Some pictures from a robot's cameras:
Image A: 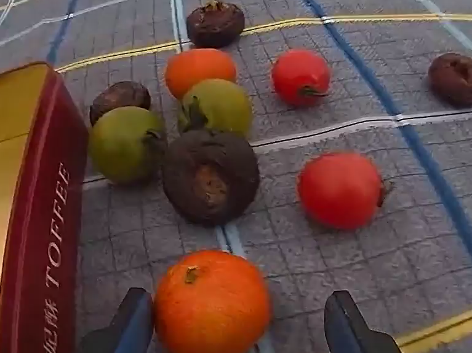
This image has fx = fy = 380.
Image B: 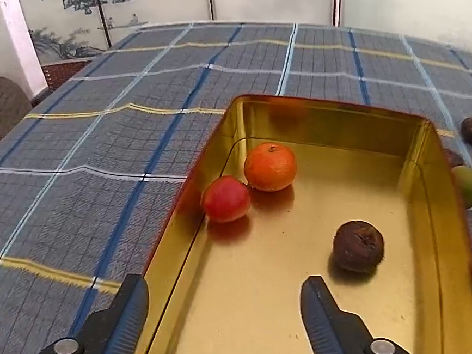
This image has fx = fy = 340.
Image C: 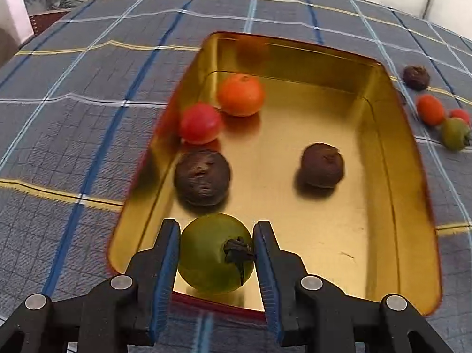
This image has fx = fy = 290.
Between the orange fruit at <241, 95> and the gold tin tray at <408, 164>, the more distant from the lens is the orange fruit.
